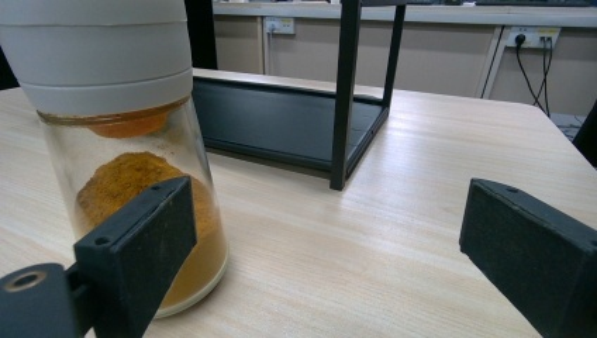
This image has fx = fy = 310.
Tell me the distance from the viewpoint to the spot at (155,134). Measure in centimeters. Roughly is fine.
about 13 cm
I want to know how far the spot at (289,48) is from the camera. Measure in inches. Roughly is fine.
about 66 in
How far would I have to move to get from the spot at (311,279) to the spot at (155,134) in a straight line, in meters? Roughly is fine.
about 0.14 m
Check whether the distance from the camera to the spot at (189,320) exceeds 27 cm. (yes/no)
no
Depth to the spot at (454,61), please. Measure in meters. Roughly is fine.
about 1.35 m
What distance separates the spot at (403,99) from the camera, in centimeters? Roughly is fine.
about 59 cm
